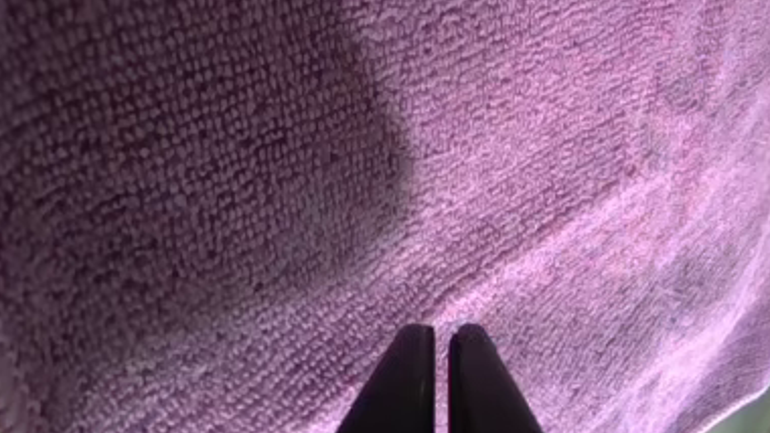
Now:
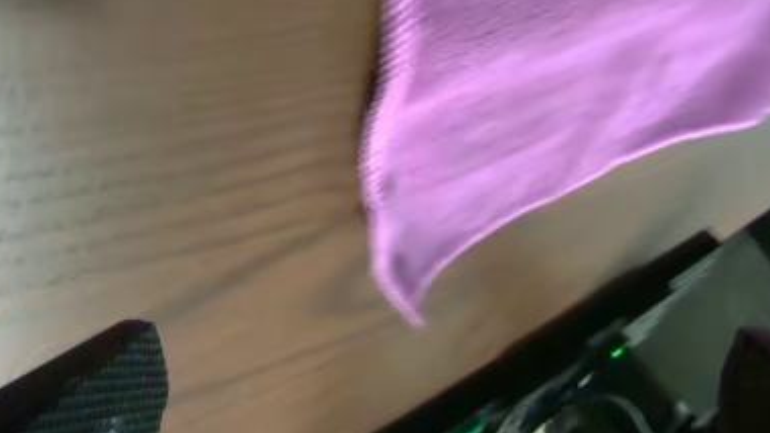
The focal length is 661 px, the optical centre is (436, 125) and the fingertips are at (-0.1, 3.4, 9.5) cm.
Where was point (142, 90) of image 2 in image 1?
out of view
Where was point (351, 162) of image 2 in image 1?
out of view
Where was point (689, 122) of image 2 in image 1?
[710, 406]
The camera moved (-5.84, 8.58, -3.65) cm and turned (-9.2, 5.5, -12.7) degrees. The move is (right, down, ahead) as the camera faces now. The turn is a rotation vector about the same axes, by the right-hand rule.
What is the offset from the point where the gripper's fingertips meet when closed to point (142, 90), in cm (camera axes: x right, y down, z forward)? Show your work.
Match in image 1: out of view, so can't triangulate
Depth by eye ≈ 12.8 cm
Right of the camera = (x - centre x) × depth / focal length = (142 - 436) × 12.8 / 661 = -5.7 cm
Down from the camera = (y - centre y) × depth / focal length = (90 - 125) × 12.8 / 661 = -0.7 cm
From the fingertips = (right, down, depth) - fingertips = (-5.7, -0.7, 12.8) - (-0.1, 3.4, 9.5) = (-5.6, -4.1, 3.3) cm
Between the fingers? no
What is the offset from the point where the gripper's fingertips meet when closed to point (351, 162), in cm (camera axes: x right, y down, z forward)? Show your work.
Match in image 1: out of view, so can't triangulate
Depth by eye ≈ 18.7 cm
Right of the camera = (x - centre x) × depth / focal length = (351 - 436) × 18.7 / 661 = -2.4 cm
Down from the camera = (y - centre y) × depth / focal length = (162 - 125) × 18.7 / 661 = 1.0 cm
From the fingertips = (right, down, depth) - fingertips = (-2.4, 1.0, 18.7) - (-0.1, 3.4, 9.5) = (-2.3, -2.4, 9.2) cm
Between the fingers? no
